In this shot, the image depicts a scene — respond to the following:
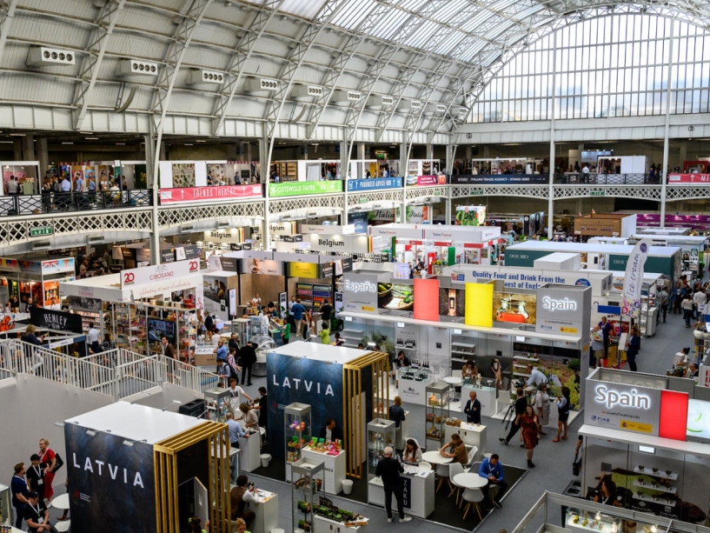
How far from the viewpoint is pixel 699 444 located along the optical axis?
395 inches

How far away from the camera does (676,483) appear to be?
1026 cm

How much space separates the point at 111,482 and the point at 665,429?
7.95 metres

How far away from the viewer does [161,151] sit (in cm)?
3547

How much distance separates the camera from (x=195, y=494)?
29.0 feet

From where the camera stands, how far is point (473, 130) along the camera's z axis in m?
47.7

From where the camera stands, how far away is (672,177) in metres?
41.1

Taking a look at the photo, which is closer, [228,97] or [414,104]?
[228,97]

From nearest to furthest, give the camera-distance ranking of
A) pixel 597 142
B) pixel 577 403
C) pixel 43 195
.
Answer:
1. pixel 577 403
2. pixel 43 195
3. pixel 597 142

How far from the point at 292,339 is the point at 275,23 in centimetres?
1264

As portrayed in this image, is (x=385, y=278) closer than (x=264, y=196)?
Yes

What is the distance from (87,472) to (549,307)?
34.8 feet

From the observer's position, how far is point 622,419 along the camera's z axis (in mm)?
10443

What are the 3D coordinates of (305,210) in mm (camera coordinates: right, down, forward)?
(-2537, -2831, 34159)

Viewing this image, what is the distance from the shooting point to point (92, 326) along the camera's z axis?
1892cm

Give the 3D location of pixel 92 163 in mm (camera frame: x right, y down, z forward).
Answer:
(-9699, -3791, 24333)

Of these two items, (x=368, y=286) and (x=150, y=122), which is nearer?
(x=368, y=286)

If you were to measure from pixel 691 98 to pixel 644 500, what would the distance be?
3713 centimetres

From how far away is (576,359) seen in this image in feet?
51.1

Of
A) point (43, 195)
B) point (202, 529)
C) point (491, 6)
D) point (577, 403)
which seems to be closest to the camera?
point (202, 529)

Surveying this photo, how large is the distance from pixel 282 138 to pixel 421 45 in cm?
942

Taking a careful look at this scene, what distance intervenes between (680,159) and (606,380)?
40393 mm

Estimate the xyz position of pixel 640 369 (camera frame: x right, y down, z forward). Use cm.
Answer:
(778, 283, 1893)
